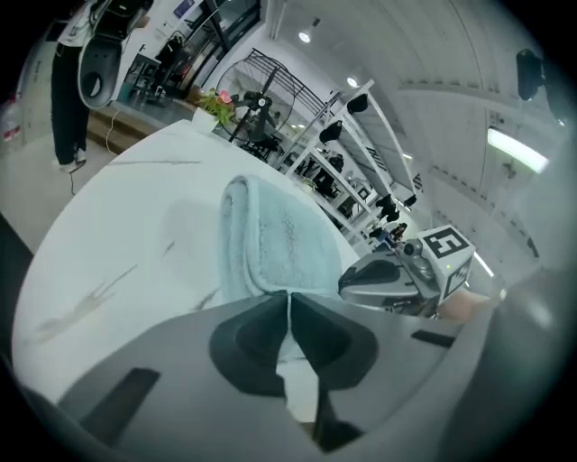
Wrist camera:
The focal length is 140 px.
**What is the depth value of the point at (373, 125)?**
Somewhere near 1.3 metres.

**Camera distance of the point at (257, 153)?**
Its depth is about 2.5 metres.

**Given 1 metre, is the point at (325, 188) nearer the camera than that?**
nope

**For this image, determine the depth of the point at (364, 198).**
It's roughly 1.9 metres from the lens.

